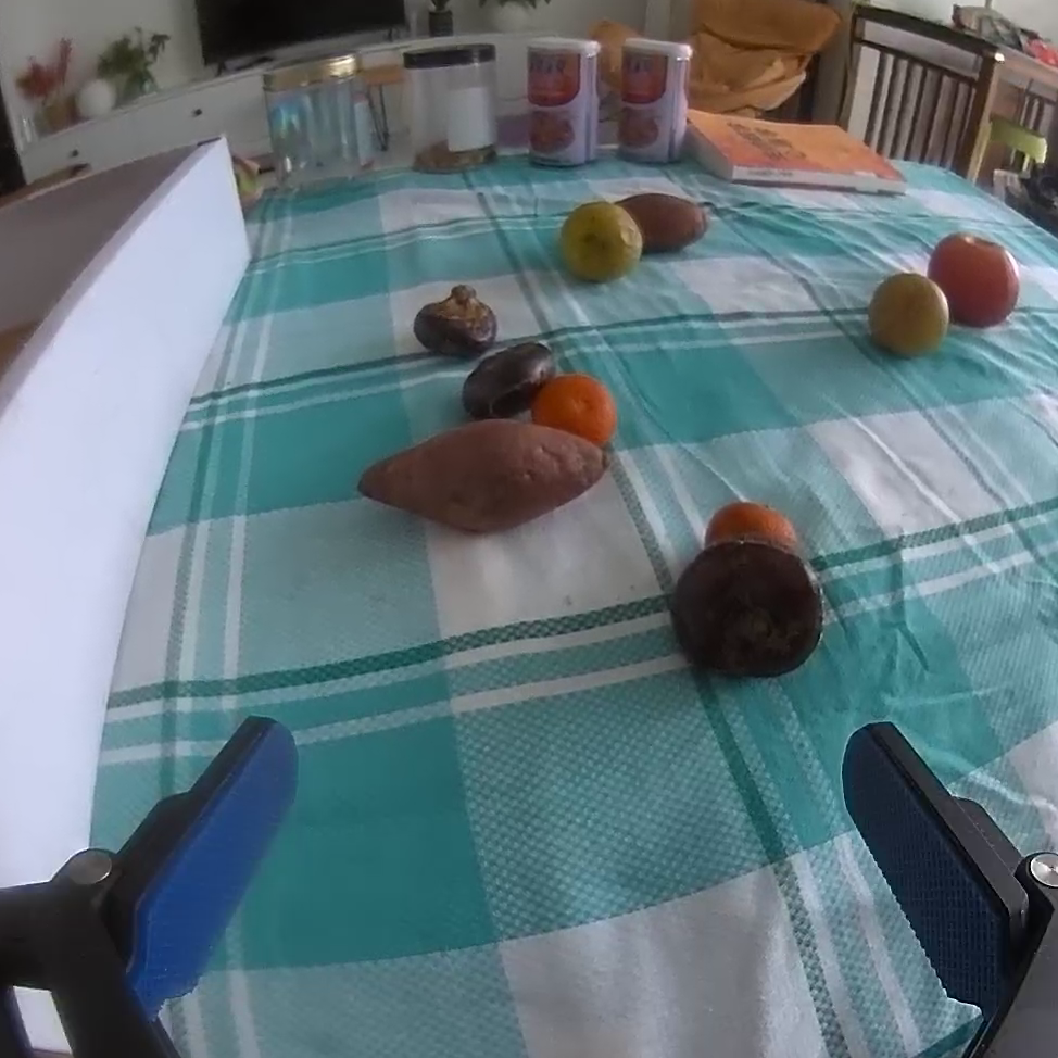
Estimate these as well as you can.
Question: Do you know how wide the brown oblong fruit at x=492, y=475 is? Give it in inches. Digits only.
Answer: 1.6

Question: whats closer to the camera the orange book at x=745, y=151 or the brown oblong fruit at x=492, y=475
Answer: brown oblong fruit

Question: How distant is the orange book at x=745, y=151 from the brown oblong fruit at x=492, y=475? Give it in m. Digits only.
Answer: 0.492

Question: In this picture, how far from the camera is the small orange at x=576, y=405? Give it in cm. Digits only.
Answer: 26.7

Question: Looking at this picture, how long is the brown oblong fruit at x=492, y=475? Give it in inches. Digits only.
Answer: 2.9

